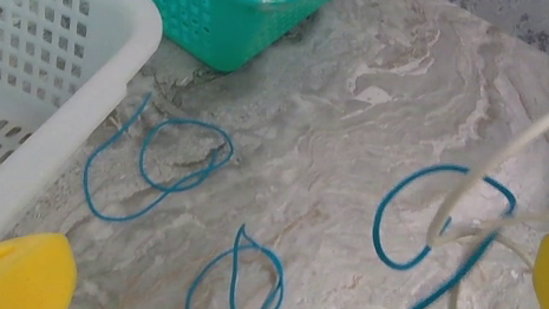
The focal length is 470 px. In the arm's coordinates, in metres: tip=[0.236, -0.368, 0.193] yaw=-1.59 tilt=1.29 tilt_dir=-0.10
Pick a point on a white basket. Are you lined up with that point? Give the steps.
White basket: at (41, 4)
Where the gripper would land if lowered straight down: below the picture
Offset right in the picture ≈ -0.125 m
Offset up in the picture ≈ 0.171 m
Picture right, in the arm's axes = (cos(yaw), sin(yaw)) = (cos(-1.59), sin(-1.59)) = (-0.019, -1.000)
Picture up, in the arm's axes = (-sin(yaw), cos(yaw)) = (1.000, -0.019)
Move = offset right * picture right + offset up * picture up = -0.125 * (-0.019, -1.000) + 0.171 * (1.000, -0.019) = (0.173, 0.122) m
New position = tip + move = (0.236, -0.368) + (0.173, 0.122) = (0.409, -0.246) m
Distance to move = sqrt(0.173^2 + 0.122^2) = 0.212 m
Lined up (within 0.02 m)? 0.212 >= 0.02, so no
